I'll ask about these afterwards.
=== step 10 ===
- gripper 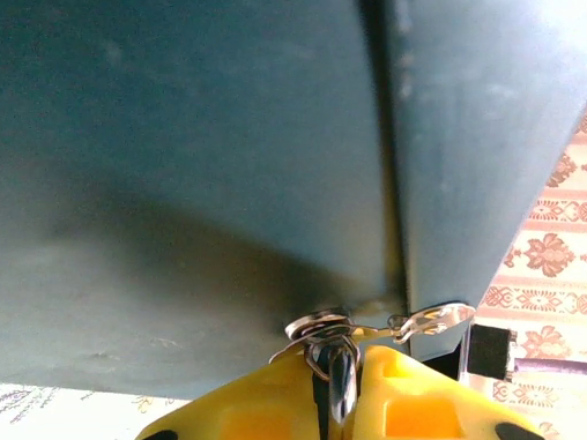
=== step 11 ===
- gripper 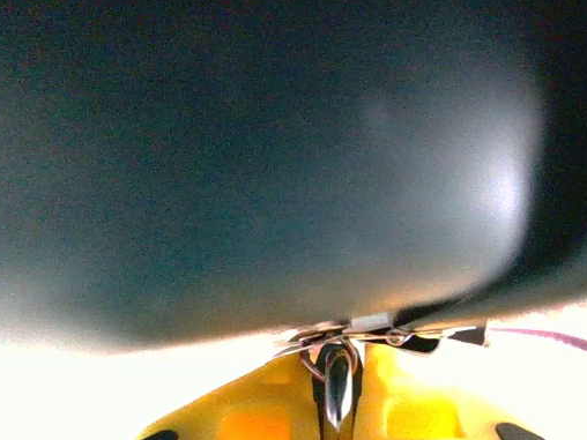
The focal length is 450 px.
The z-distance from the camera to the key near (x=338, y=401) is 7.3 cm.
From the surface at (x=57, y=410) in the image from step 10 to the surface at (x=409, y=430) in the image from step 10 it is 11.6 cm.
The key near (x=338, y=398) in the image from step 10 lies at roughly 7.2 cm from the camera.
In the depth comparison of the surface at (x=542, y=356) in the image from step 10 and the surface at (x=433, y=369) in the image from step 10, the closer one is the surface at (x=433, y=369) in the image from step 10.
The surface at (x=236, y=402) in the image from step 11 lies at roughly 7.3 cm from the camera.
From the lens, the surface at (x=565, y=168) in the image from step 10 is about 67.6 cm away.
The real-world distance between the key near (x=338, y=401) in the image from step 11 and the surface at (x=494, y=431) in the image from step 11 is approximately 2.4 cm.
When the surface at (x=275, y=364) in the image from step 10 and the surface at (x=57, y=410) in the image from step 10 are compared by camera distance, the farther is the surface at (x=57, y=410) in the image from step 10.
